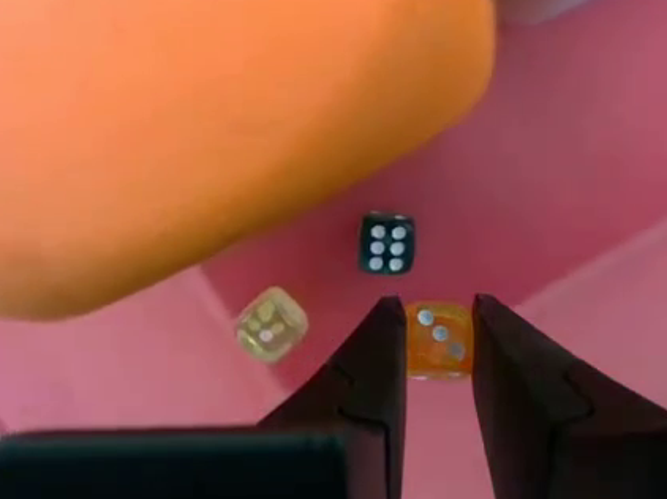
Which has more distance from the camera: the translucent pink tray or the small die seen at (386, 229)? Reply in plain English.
Of the small die seen at (386, 229) and the translucent pink tray, the one sitting further away is the translucent pink tray.
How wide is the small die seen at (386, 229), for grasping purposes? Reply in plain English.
Width-wise, the small die seen at (386, 229) comes in at 12 mm.
